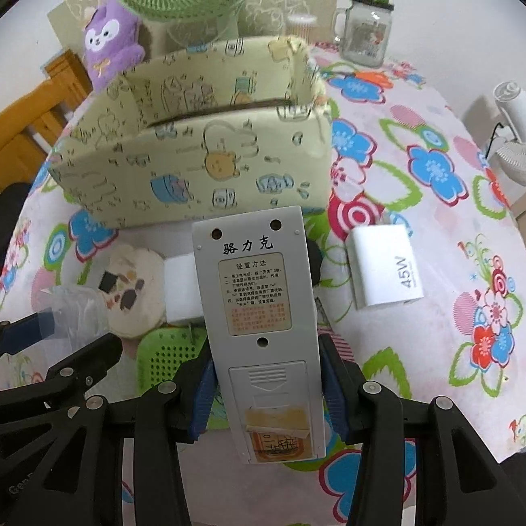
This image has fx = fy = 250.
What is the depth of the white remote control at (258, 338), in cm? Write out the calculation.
True size ≈ 4.3 cm
Endpoints: (210, 345), (316, 330)
Size in pixels = √((316 - 210)² + (345 - 330)²) = 107 px
Depth = focal length × true size / size in pixels = 250 × 4.3 / 107 = 10.0 cm
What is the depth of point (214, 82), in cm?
19.6
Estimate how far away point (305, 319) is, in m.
0.09
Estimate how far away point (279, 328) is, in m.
0.10
